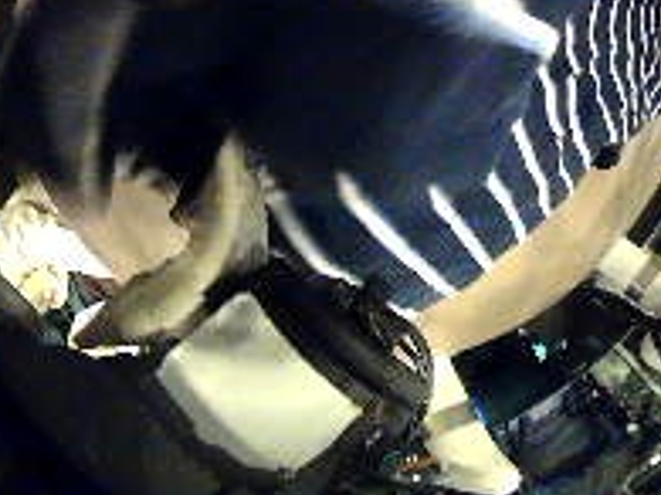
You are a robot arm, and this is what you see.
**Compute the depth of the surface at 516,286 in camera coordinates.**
27.2 cm

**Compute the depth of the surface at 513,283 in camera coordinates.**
26.3 cm

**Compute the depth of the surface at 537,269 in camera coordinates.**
25.8 cm

